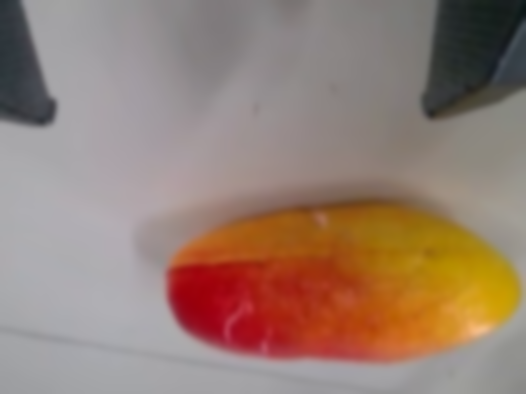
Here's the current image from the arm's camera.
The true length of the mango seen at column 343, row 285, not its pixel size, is 11.7 centimetres.
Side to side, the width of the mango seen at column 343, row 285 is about 4.9 centimetres.
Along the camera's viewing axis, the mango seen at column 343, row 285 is 16.7 centimetres out.
